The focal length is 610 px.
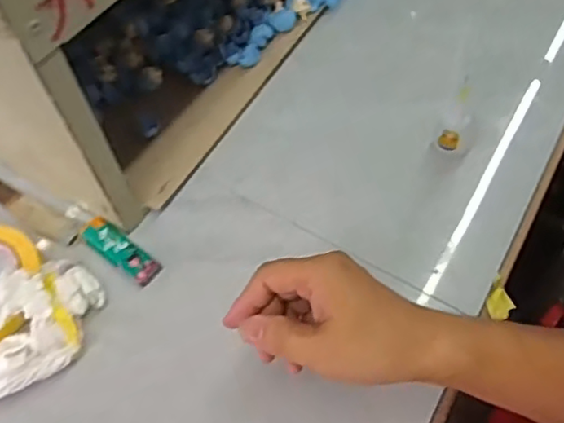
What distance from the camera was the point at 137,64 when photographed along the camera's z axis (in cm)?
63.6

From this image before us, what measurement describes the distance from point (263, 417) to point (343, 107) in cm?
29.0

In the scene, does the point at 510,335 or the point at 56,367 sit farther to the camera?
the point at 56,367

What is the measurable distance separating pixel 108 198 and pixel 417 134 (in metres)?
0.283

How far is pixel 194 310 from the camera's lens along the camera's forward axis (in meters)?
0.521

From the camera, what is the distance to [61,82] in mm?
408

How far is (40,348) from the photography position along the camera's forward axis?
0.501 meters

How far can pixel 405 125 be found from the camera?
57.6cm

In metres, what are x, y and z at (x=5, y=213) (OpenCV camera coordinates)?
(-0.240, -0.003, 0.585)

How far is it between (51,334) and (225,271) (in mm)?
133

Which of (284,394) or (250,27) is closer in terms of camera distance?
(284,394)

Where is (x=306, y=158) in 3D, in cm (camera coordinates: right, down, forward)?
(2.5, -5.2, 58.0)

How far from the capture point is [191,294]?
53.0 cm

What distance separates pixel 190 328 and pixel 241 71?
262 millimetres

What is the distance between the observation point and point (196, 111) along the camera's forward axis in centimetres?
59.8

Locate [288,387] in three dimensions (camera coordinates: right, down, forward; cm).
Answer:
(0.8, 13.1, 49.2)

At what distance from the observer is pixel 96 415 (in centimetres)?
48.5

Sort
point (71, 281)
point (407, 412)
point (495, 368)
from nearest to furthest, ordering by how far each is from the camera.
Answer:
point (495, 368) → point (407, 412) → point (71, 281)

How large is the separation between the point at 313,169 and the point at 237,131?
84 mm

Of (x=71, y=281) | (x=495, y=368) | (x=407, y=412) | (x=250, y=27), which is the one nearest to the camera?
(x=495, y=368)

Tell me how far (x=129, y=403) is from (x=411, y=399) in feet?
0.678

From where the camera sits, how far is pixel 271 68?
62.9 cm

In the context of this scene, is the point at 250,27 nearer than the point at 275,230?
No
